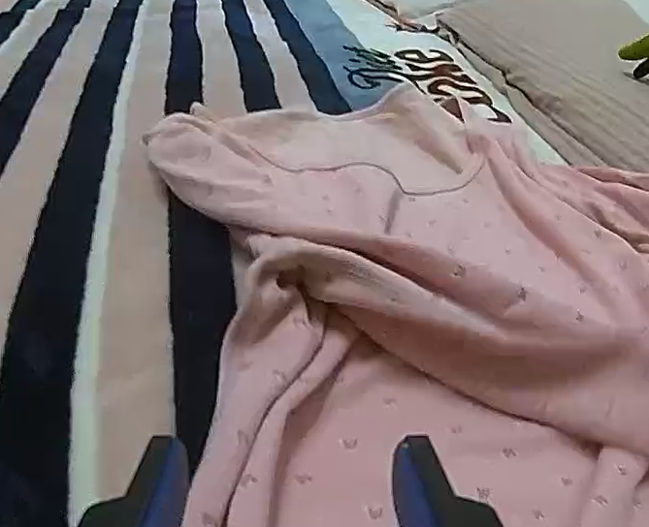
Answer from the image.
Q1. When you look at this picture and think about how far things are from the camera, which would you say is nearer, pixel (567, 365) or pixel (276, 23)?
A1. pixel (567, 365)

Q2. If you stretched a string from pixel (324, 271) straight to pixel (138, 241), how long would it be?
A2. about 0.105 m

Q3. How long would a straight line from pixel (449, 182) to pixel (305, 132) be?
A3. about 0.112 m

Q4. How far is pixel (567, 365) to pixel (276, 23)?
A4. about 0.598 m

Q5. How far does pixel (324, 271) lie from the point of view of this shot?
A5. about 0.269 m

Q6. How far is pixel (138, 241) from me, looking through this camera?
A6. about 0.303 m

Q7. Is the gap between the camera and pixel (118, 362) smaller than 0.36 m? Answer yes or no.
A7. yes

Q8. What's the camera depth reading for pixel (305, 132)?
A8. about 0.432 m

